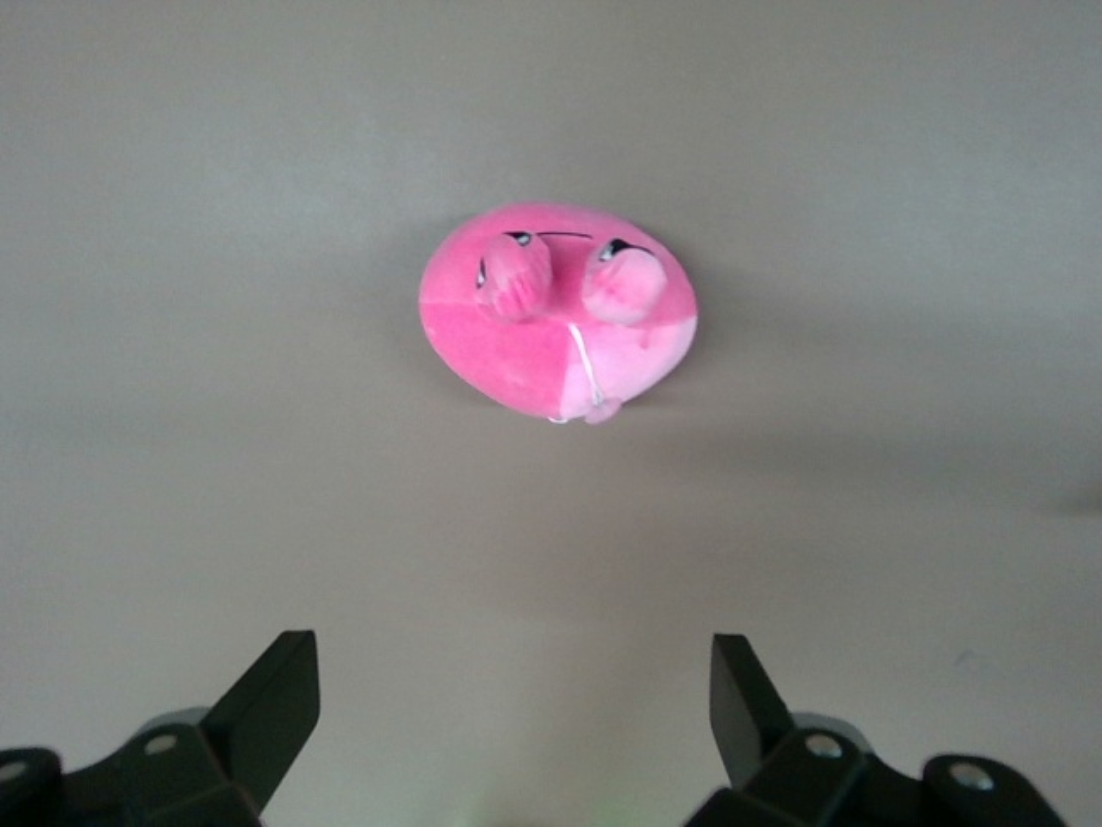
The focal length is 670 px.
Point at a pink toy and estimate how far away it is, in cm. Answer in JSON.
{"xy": [557, 305], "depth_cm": 39.2}
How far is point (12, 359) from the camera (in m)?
0.573
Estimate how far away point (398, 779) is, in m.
0.659
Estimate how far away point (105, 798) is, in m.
0.100
